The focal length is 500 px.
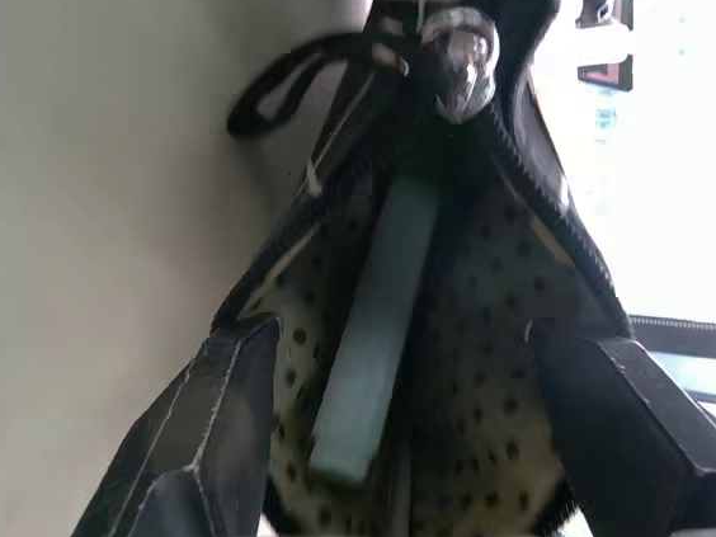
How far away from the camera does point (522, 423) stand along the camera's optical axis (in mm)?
100

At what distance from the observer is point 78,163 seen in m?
0.092

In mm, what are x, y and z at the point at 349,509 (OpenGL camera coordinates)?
(-2, -53, -108)

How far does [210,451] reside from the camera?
0.061 meters

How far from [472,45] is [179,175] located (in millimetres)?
68

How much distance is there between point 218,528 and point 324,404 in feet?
0.151

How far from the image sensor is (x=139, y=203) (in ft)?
0.336

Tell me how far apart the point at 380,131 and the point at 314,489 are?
73 millimetres

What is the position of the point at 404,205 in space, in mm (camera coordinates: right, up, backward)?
(10, 14, -110)

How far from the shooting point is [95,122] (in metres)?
0.095

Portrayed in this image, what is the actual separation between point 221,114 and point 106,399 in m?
0.069

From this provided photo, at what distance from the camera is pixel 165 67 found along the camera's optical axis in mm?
108

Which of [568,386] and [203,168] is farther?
[203,168]

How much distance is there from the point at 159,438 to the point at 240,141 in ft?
0.280

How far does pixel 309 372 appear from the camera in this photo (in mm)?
108

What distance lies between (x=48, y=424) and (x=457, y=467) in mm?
82

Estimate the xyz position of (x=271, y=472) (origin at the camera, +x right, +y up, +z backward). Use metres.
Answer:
(-0.017, -0.041, -0.099)

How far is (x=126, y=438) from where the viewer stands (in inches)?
2.47

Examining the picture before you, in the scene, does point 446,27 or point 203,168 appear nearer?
point 446,27

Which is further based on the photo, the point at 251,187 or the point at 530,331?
the point at 251,187

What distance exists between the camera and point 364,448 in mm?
103
